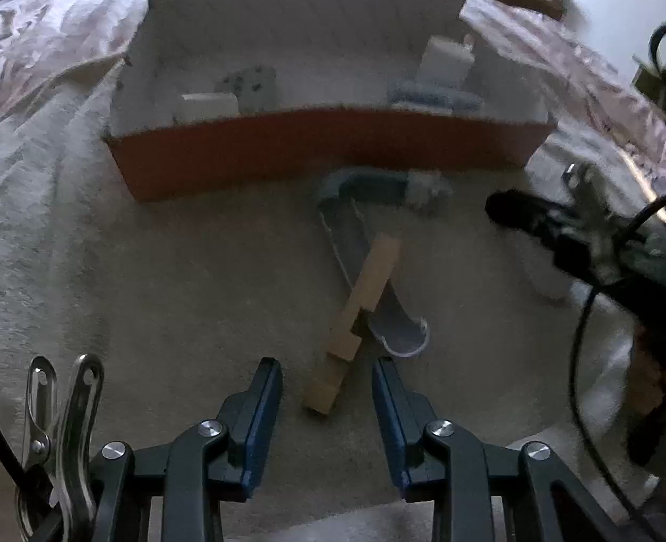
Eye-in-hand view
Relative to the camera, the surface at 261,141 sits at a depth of 13.9 centimeters.
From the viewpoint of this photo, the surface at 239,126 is 12.7 centimeters away.
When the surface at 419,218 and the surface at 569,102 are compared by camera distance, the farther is the surface at 569,102.
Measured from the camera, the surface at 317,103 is 20.3 centimeters away.
